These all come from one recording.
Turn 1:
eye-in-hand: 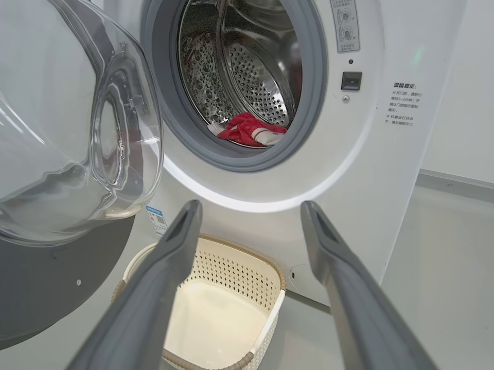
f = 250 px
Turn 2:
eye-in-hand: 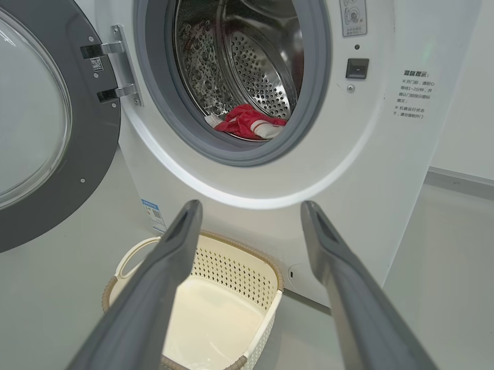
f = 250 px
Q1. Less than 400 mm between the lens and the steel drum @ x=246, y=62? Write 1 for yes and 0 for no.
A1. 0

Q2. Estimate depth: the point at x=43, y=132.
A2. Around 369 mm

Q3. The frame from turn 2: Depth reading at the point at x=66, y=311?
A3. Around 535 mm

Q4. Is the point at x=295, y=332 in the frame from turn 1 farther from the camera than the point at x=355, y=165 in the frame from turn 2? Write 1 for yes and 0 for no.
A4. 1

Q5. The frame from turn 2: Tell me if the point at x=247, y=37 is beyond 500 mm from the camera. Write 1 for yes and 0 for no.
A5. 1

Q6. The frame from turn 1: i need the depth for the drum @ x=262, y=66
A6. Around 731 mm

